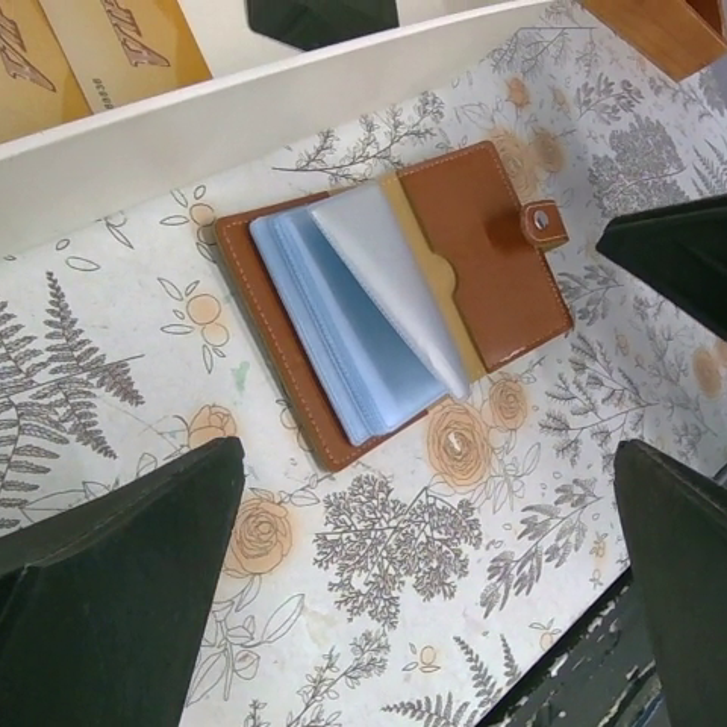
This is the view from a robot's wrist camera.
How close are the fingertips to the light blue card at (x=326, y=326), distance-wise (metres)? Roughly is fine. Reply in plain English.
Roughly 0.12 m.
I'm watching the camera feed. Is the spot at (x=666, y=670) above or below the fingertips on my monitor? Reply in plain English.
The spot at (x=666, y=670) appears below the fingertips in the photo.
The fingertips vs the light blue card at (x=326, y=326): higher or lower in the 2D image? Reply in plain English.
In the 2D image, the fingertips appear lower than the light blue card at (x=326, y=326).
